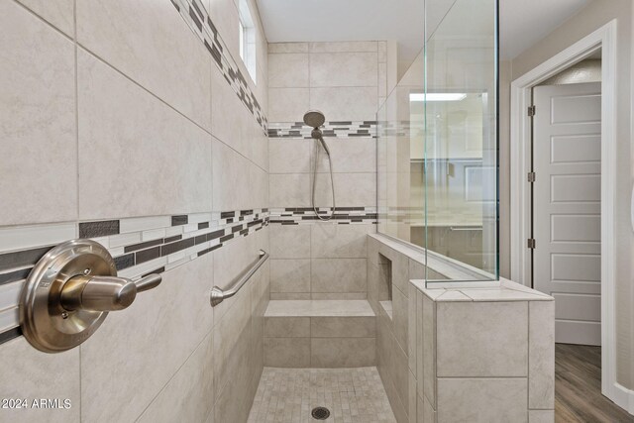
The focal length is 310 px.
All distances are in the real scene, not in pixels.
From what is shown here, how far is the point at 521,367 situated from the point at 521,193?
7.29 feet

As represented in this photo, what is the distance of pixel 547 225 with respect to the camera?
2631 mm

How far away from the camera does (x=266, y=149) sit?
2.51 meters

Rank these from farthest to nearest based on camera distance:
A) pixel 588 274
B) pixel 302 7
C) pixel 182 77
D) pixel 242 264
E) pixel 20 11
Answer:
pixel 588 274 → pixel 302 7 → pixel 242 264 → pixel 182 77 → pixel 20 11

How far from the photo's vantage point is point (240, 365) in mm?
1498

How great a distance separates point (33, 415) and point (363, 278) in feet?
7.72

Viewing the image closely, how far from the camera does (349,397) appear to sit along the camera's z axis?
6.22 ft

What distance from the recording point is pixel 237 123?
147 cm

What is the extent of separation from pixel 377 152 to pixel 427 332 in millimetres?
1799

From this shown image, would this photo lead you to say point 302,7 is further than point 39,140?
Yes

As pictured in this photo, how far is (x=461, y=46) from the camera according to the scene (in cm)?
108

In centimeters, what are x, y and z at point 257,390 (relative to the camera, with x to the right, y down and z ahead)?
(-37, 111, 195)

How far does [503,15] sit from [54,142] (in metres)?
2.90

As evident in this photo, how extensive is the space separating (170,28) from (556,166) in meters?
2.97

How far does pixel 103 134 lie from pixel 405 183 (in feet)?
5.08

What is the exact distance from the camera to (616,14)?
1893mm

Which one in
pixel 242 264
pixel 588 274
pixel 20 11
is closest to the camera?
pixel 20 11

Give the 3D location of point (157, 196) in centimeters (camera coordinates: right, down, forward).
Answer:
(-36, -3, 71)

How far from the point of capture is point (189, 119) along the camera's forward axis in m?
0.89

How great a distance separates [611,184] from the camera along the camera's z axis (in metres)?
1.92

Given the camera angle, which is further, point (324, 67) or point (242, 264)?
point (324, 67)

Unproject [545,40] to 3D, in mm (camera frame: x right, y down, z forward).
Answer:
(1842, -1383, 2527)

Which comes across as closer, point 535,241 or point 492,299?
point 492,299
